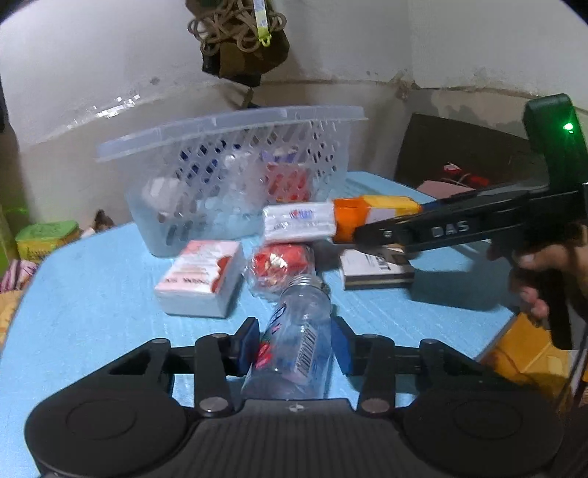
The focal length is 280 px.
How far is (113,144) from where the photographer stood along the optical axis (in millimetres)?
171

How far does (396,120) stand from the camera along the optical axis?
3.753 ft

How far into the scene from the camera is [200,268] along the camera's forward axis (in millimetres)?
185

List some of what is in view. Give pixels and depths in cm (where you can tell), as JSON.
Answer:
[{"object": "green tin", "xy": [46, 235]}, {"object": "white tissue pack", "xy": [300, 223], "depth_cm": 18.1}, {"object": "blue table", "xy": [92, 287], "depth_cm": 21.6}, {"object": "clear plastic bottle", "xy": [294, 342]}, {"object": "clear perforated basket", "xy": [235, 177]}]

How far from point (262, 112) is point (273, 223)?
10.3 centimetres

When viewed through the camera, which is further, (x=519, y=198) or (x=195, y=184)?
(x=195, y=184)

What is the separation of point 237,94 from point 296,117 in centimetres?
82.0

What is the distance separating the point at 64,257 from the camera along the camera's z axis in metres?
0.271

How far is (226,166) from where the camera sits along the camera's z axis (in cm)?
22.4

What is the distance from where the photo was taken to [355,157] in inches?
46.00

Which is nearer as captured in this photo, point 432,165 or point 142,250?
point 142,250

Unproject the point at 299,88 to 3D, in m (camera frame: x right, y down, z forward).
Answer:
(0.023, -0.670, 0.920)

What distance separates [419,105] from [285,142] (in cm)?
125.0

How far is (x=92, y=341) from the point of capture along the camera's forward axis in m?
0.159

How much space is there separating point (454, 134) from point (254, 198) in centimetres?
107.9

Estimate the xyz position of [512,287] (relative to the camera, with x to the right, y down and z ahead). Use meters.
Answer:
(0.149, 0.018, 0.142)

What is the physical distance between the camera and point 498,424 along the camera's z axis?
0.041m

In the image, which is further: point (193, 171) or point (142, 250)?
point (142, 250)
